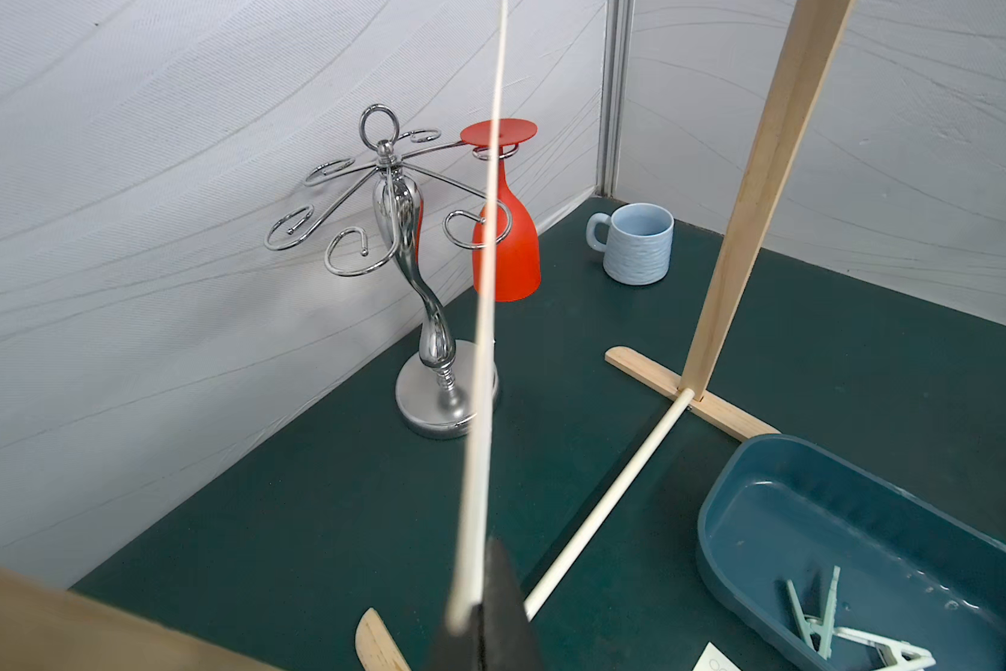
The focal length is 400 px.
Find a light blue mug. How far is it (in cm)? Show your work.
Location: (636, 250)
Opposite edges: (587, 240), (670, 246)
Span in the image = √((670 - 587)² + (246 - 240)²) = 83 px
Physical span ≈ 13.8 cm
Depth = focal length × physical span / span in the image = 400 × 13.8 / 83 = 66.5 cm
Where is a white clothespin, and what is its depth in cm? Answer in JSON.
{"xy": [904, 658], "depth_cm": 31.7}
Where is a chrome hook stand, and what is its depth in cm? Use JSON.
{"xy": [432, 397], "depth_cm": 53.6}
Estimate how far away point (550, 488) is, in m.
0.453
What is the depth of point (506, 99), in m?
0.602
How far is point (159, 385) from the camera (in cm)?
41.4
